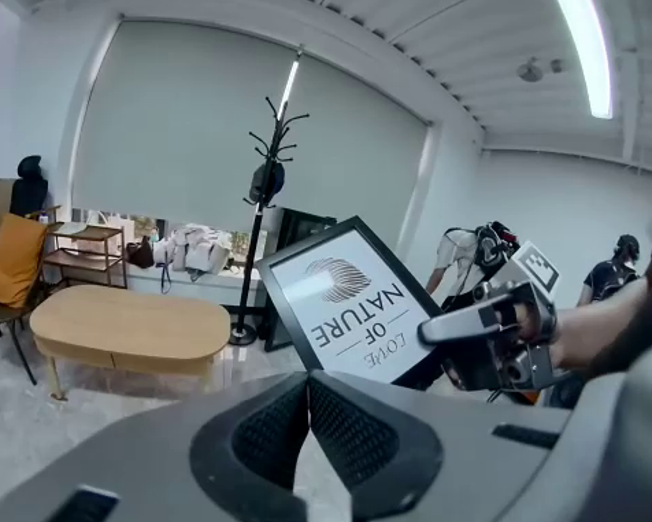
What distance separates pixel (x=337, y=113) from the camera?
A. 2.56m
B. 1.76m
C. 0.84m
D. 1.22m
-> B.
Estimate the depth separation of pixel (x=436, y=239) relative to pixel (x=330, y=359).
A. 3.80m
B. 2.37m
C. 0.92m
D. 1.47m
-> B.
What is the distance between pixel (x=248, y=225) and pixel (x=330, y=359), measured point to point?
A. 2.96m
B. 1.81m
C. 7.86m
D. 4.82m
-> B.
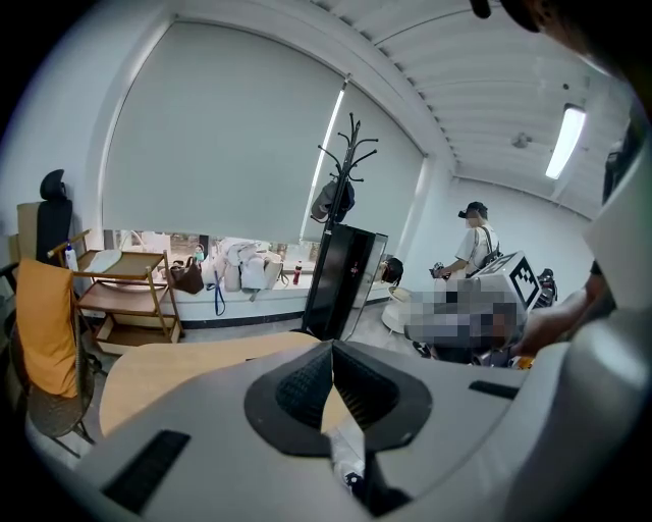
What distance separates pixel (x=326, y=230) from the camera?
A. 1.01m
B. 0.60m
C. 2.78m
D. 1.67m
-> A.
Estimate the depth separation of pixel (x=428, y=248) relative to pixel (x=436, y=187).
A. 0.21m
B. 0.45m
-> B.
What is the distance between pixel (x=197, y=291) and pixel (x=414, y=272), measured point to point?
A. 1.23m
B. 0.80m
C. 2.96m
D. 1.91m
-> C.
